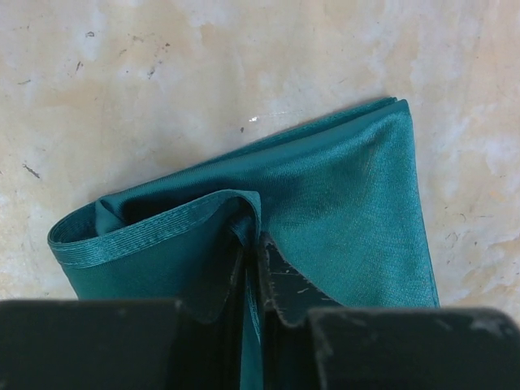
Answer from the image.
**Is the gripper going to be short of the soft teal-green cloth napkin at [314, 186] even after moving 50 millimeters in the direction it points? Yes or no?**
No

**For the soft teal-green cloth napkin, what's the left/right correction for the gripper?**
28 millimeters to the right

